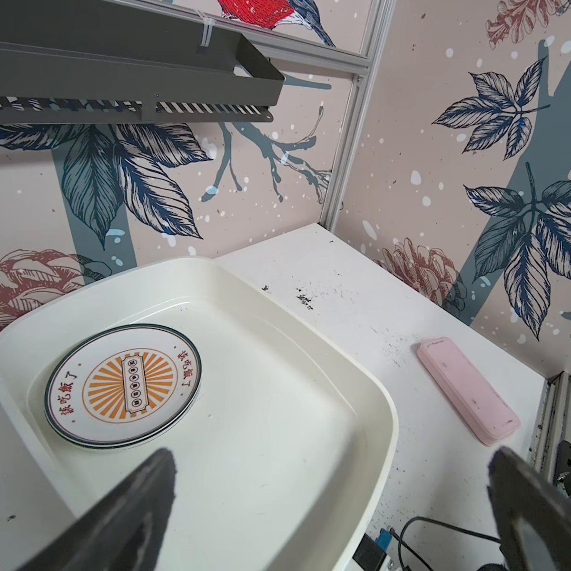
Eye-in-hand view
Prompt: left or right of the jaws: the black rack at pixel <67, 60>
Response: That's left.

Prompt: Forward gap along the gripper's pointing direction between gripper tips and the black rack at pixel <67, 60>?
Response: Something like 26.6 centimeters.

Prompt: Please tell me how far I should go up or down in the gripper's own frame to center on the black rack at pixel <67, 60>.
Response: Go 12.1 centimeters up.

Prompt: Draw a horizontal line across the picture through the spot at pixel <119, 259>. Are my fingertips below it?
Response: Yes.

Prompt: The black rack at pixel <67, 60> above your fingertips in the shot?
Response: Yes.

